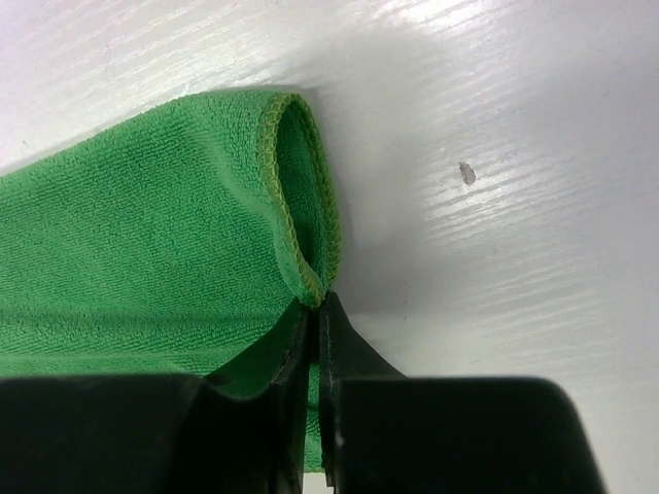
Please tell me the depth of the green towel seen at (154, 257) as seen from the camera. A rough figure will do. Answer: The range from the camera to the green towel seen at (154, 257) is 14 centimeters.
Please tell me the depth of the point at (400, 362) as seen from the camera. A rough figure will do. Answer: The range from the camera to the point at (400, 362) is 16 centimeters.
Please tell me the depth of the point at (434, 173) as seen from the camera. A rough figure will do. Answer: The range from the camera to the point at (434, 173) is 13 centimeters.
